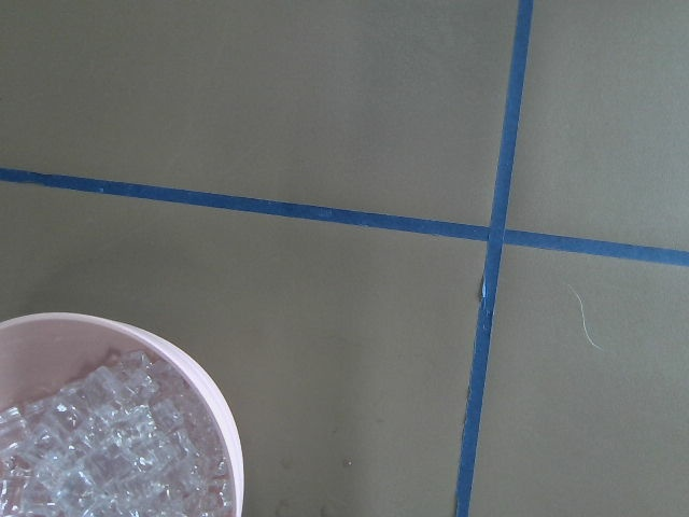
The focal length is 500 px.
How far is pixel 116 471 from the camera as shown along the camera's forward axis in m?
0.307

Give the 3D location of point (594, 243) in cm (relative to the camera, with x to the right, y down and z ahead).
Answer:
(17.3, -0.9, 34.5)

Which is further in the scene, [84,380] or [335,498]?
[335,498]

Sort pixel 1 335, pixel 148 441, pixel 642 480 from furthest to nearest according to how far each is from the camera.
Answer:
pixel 642 480 → pixel 148 441 → pixel 1 335

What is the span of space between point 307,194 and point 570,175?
0.185 m

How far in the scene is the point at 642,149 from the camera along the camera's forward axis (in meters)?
0.345

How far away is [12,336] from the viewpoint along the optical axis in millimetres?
284

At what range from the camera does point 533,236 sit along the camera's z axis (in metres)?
0.348

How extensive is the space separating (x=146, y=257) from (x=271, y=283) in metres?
0.095

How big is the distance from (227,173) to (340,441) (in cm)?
20.9

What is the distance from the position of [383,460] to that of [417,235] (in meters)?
0.160

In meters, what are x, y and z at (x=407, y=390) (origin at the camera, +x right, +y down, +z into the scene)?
(0.043, 0.094, 0.351)

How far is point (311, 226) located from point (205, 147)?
99mm

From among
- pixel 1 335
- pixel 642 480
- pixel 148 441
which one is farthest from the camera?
pixel 642 480

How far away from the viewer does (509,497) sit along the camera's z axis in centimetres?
34.3

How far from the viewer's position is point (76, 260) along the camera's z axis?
0.371 m

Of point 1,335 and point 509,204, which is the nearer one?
point 1,335

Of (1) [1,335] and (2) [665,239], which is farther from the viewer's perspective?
(2) [665,239]

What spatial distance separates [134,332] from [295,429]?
0.470 ft

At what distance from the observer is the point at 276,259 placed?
1.182 ft

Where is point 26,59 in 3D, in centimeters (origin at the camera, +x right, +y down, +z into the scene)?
(-24.5, -15.1, 37.9)

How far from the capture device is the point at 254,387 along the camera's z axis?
0.358 m

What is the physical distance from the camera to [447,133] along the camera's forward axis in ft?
1.164
